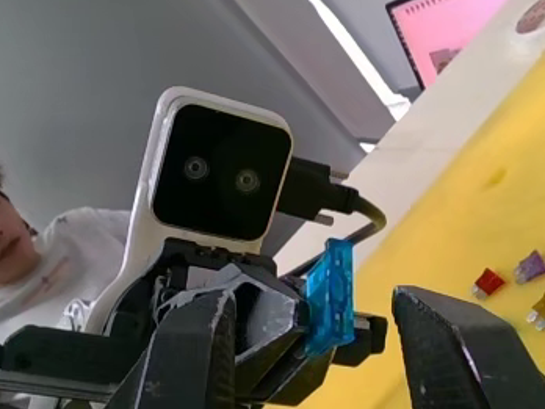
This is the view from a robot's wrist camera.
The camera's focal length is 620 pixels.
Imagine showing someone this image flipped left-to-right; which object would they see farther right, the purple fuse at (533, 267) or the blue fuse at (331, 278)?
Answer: the blue fuse
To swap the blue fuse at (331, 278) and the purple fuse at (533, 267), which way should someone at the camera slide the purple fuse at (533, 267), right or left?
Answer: left
